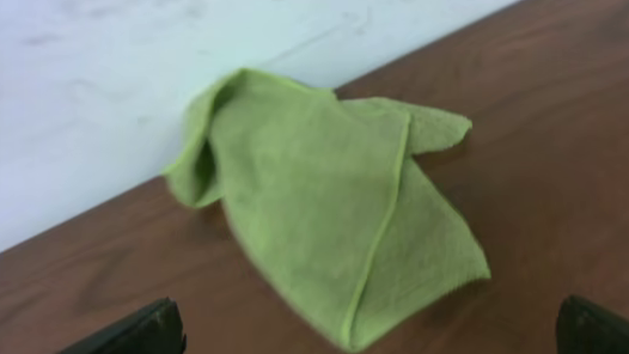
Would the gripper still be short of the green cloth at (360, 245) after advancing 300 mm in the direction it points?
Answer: Nope.
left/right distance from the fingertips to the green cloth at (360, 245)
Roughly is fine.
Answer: Left: 3 mm.
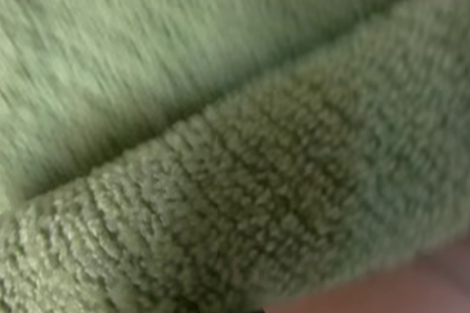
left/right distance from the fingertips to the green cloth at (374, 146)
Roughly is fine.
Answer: Right: 31 mm.
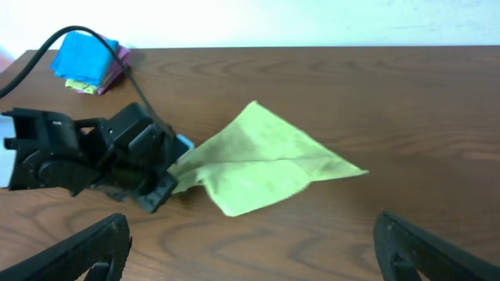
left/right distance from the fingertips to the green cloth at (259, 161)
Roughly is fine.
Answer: Right: 22 mm.
